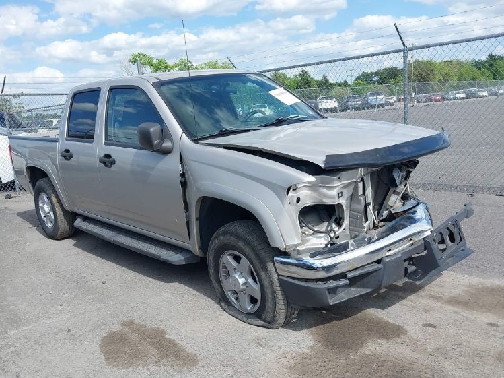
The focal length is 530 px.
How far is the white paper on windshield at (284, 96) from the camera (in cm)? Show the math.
Opposite edges: (268, 92), (300, 100)
Actual size ≈ 35.1 cm
Size in the image = √((300 - 268)² + (100 - 92)²) = 33 px
Depth = focal length · actual size / size in the image = 530 · 35.1 / 33 = 563.7 cm
